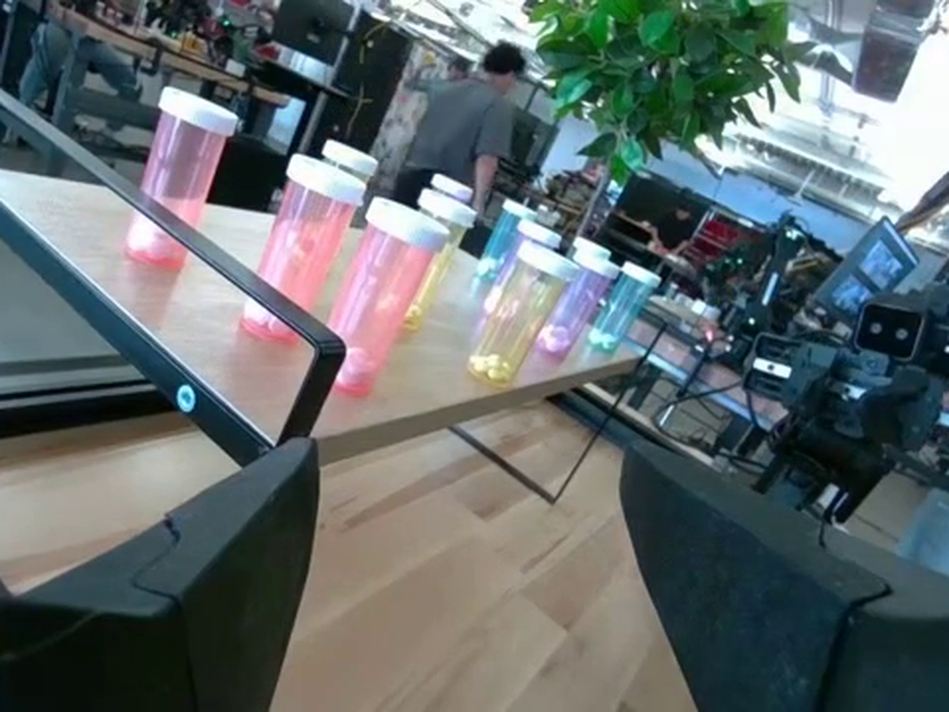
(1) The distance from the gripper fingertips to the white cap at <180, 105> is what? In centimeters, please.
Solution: Around 18.5 centimeters
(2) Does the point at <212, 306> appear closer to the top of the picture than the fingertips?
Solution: Yes
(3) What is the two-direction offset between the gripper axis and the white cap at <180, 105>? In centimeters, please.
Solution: Left 9.7 centimeters, then up 6.3 centimeters
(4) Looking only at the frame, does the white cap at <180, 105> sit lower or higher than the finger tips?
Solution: Higher
